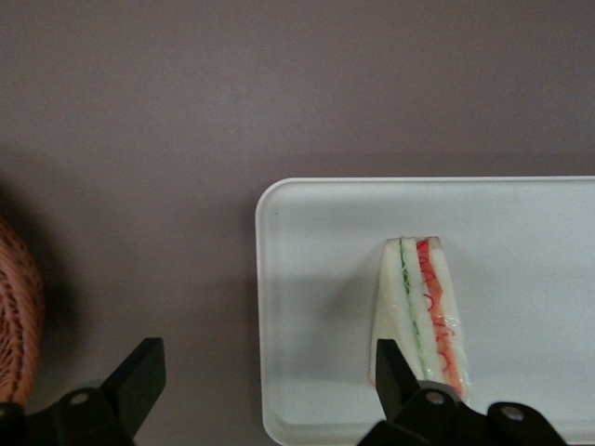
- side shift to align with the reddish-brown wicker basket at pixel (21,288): 197 millimeters to the left
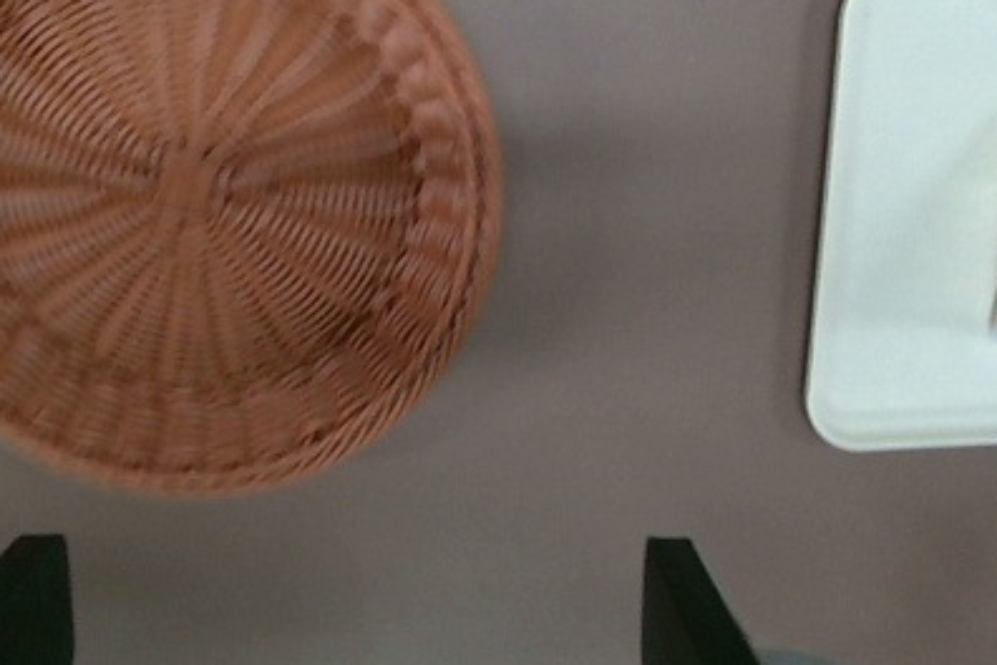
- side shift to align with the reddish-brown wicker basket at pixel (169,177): 115 millimeters to the left
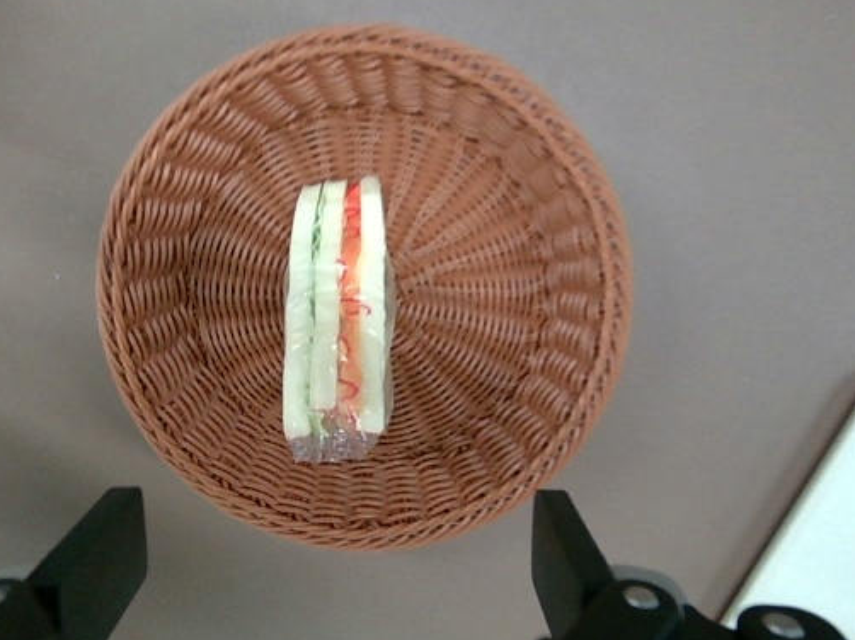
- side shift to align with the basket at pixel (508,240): 83 millimeters to the right
